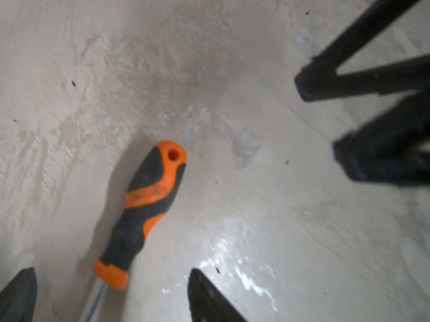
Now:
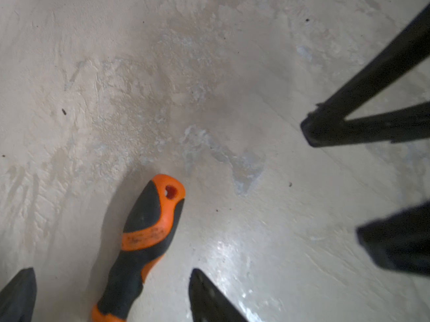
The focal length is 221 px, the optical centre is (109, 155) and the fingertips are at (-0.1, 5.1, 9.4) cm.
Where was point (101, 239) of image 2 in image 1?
[105, 202]
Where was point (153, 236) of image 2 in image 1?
[156, 193]
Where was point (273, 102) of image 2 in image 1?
[272, 86]
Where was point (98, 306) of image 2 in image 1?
[101, 258]
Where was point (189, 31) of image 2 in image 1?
[194, 17]
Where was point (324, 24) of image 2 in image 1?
[323, 17]
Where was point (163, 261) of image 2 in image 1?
[164, 222]
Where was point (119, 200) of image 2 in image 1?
[123, 167]
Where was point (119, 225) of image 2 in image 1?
[122, 189]
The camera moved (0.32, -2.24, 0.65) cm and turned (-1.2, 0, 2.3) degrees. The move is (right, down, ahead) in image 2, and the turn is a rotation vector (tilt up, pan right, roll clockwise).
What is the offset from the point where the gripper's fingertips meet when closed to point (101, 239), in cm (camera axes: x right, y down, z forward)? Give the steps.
Same point in image 1: (105, 202)
Lens distortion: small
Without the rotation = (105, 202) rotated by (1.2, 0, -2.3) degrees = (107, 197)
Parallax in y = 197 - 239 = -42 px
Pixels from centre = 197 - 155 = 42 px
Depth = (focal length * move down - pixels from centre * move ahead) / parallax = (221 * (-2.24) - 42 * 0.65) / (-42) = (-495.04 - 27.3) / (-42) = -522.34 / (-42) = 12.4 cm
Right of the camera ~ -0.5 cm
Down from the camera ~ 4.4 cm
Offset = (right, down, depth) - fingertips = (-0.5, 4.4, 12.4) - (-0.1, 5.1, 9.4) = (-0.4, -0.7, 3.0) cm
Between the fingers? no
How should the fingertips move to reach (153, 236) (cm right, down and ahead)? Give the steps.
Same point in image 1: (156, 193)
Lens distortion: small
Without the rotation = (156, 193) rotated by (1.2, 0, -2.3) degrees = (157, 186)
Parallax in y = 186 - 236 = -50 px
Pixels from centre = 186 - 155 = 31 px
Depth = (focal length * move down - pixels from centre * move ahead) / parallax = (221 * (-2.24) - 31 * 0.65) / (-50) = (-495.04 - 20.15) / (-50) = -515.19 / (-50) = 10.3 cm
Right of the camera ~ 2.1 cm
Down from the camera ~ 3.5 cm
Offset = (right, down, depth) - fingertips = (2.1, 3.5, 10.3) - (-0.1, 5.1, 9.4) = (2.2, -1.6, 0.9) cm
Between the fingers? maybe
